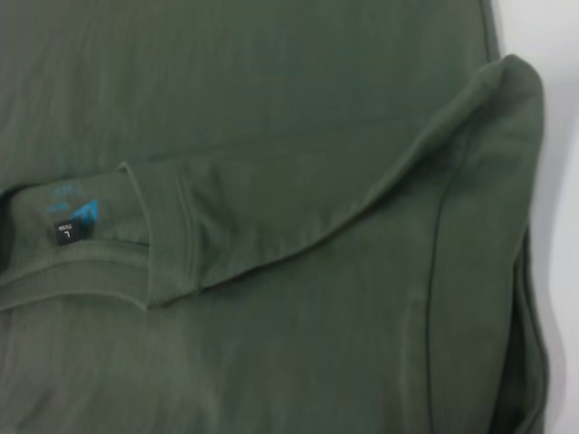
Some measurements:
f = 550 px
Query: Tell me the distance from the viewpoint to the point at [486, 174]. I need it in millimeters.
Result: 223
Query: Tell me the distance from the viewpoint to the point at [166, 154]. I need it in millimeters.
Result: 317
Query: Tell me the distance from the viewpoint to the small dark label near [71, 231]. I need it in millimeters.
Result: 331
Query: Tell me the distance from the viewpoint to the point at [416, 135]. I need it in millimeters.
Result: 245
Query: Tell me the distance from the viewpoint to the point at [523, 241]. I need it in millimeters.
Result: 216
